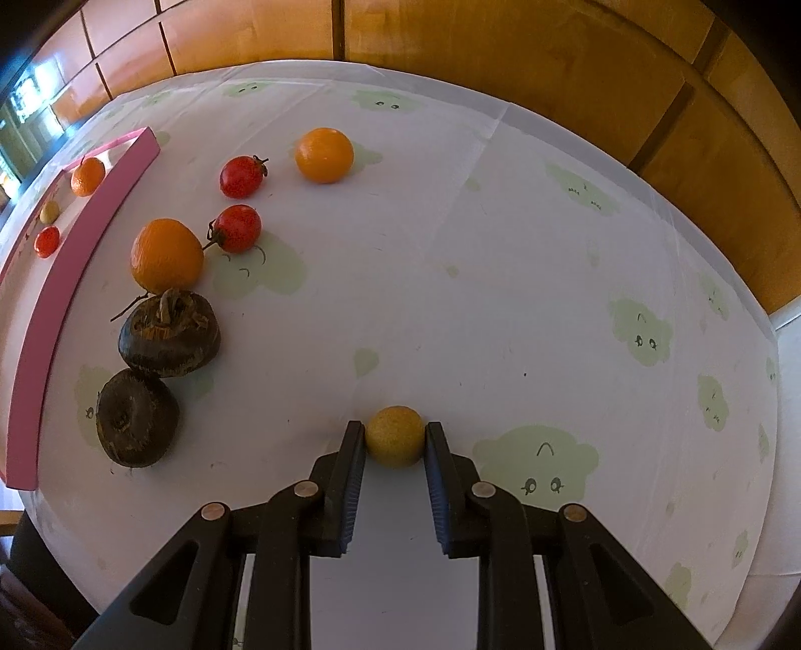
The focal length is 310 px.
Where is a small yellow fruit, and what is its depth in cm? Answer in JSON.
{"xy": [396, 432], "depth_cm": 10.8}
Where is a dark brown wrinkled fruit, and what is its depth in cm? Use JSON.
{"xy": [170, 335], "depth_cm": 10.0}
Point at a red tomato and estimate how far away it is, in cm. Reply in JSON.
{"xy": [243, 172], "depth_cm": 14.3}
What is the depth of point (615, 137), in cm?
21.0
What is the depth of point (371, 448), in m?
0.11
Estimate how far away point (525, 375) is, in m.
0.14
